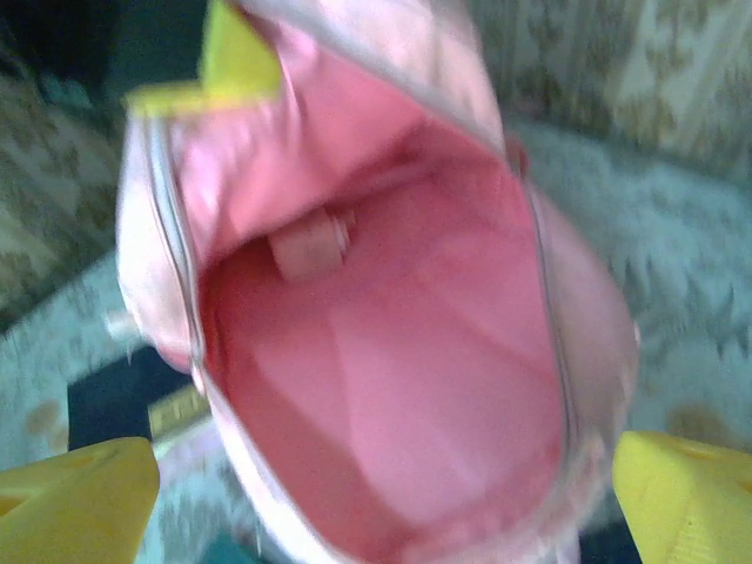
[INFO] L/R offset from the gripper to the bag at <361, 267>: 1.6 cm left
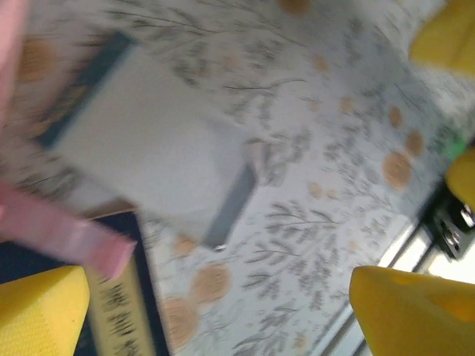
[INFO] L/R offset from the gripper to the dark blue book: 6.6 cm left
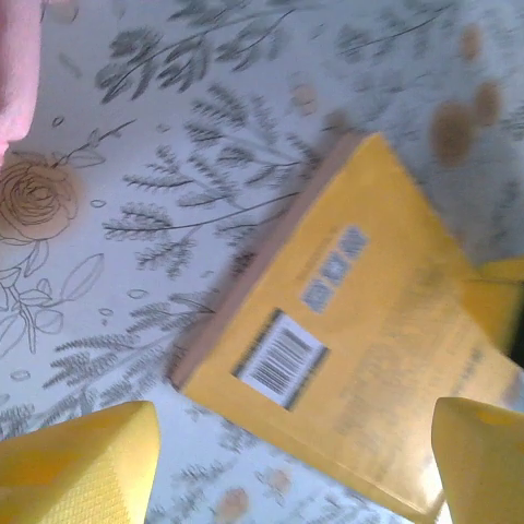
[INFO] L/R offset from the gripper to the book at <331, 349>: 1.9 cm right
